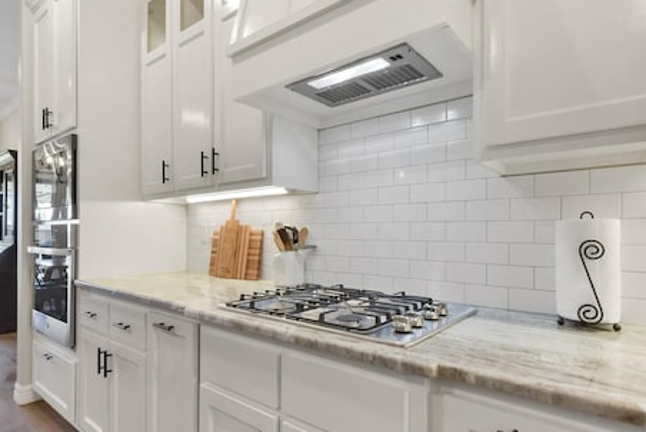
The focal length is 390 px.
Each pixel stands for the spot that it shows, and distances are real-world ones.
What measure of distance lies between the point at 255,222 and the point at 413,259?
3.34 feet

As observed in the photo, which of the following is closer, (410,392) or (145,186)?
(410,392)

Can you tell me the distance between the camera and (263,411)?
1148 millimetres

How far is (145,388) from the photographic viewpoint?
1.66 m

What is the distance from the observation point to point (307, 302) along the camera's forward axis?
4.57 ft

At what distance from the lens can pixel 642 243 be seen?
108 centimetres

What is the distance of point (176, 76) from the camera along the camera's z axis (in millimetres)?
2250

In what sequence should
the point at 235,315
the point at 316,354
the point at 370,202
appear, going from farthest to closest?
the point at 370,202 > the point at 235,315 > the point at 316,354

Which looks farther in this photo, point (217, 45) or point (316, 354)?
point (217, 45)

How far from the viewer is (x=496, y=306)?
1.33 m

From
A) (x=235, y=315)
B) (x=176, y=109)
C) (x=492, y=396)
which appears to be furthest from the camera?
(x=176, y=109)

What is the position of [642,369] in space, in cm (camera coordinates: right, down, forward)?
(65, 31, 72)

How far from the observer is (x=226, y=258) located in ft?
7.46

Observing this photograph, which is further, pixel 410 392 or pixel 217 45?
pixel 217 45

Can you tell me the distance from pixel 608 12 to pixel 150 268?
2535mm

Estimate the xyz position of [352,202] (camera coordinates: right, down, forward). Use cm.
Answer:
(14, -6, 179)

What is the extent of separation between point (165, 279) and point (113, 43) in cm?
147

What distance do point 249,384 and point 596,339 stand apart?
0.99 metres

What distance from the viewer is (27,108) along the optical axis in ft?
9.30

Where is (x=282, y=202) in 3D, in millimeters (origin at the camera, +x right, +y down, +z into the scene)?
(-210, -65, 2092)

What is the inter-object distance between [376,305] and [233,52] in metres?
1.08

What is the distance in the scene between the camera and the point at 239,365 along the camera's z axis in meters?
1.23

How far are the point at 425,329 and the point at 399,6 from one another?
890mm
